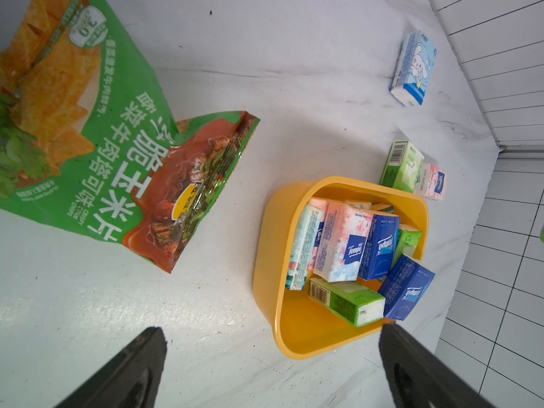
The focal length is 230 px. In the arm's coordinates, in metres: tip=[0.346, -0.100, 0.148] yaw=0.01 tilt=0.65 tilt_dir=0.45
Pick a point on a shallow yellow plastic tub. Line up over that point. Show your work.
Shallow yellow plastic tub: at (267, 282)
Where the gripper would land: (187, 247)
Offset right in the picture ≈ 0.061 m
Offset up in the picture ≈ -0.037 m
Picture right, in the arm's axes = (cos(yaw), sin(yaw)) = (cos(0.01), sin(0.01)) = (1.000, 0.010)
Picture up, in the arm's axes = (-sin(yaw), cos(yaw)) = (-0.010, 1.000)
Move = offset right × picture right + offset up × picture up = 0.061 × (1.000, 0.010) + (-0.037) × (-0.010, 1.000) = (0.061, -0.036) m
Goal = tip + move = (0.346, -0.100) + (0.061, -0.036) = (0.407, -0.136) m
Distance to move = √(0.061² + (-0.036)²) = 0.071 m
Lined up before moving (within 0.02 m)? 0.071 ≥ 0.02, so no
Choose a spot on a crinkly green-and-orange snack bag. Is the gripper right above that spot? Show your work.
Crinkly green-and-orange snack bag: at (112, 148)
Where the gripper would land: (187, 247)
Offset right in the picture ≈ -0.044 m
Offset up in the picture ≈ 0.072 m
Picture right, in the arm's axes = (cos(yaw), sin(yaw)) = (cos(0.01), sin(0.01)) = (1.000, 0.010)
Picture up, in the arm's axes = (-sin(yaw), cos(yaw)) = (-0.010, 1.000)
Move = offset right × picture right + offset up × picture up = -0.044 × (1.000, 0.010) + 0.072 × (-0.010, 1.000) = (-0.045, 0.072) m
Goal = tip + move = (0.346, -0.100) + (-0.045, 0.072) = (0.301, -0.028) m
Distance to move = √((-0.045)² + 0.072²) = 0.085 m
Lined up (within 0.02 m)? 0.085 ≥ 0.02, so no
